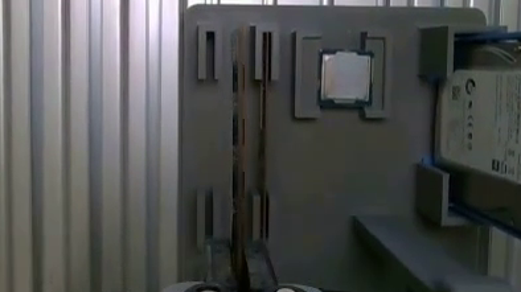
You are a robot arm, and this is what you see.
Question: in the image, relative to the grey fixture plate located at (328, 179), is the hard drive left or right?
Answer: right

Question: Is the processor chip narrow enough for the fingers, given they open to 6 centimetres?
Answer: yes

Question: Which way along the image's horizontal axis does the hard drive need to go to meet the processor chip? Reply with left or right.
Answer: left

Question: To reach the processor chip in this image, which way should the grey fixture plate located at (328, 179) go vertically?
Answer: up

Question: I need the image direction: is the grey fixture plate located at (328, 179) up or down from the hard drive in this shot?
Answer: down

